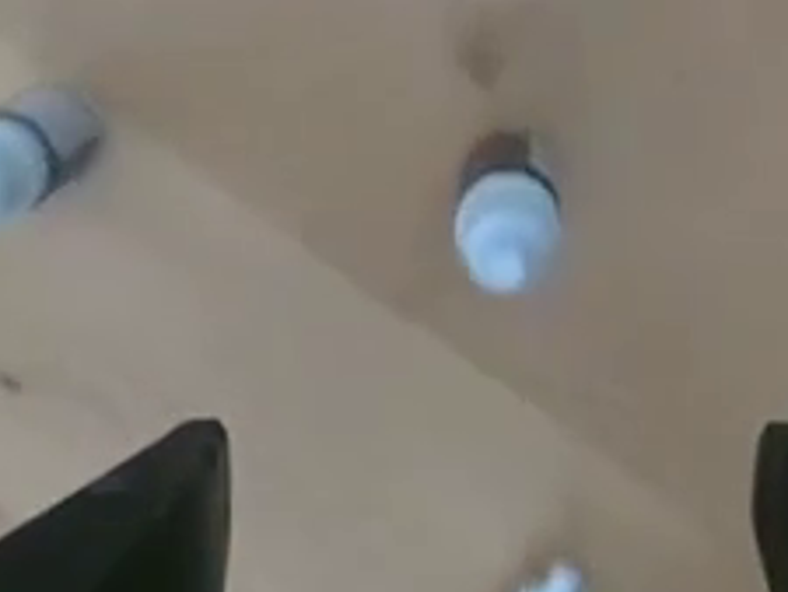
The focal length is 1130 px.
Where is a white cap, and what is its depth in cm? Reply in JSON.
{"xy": [509, 208], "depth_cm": 17.6}
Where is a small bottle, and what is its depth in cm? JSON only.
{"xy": [12, 155], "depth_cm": 18.6}
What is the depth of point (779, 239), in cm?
21.1
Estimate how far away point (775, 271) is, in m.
0.21
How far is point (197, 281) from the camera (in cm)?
22.6
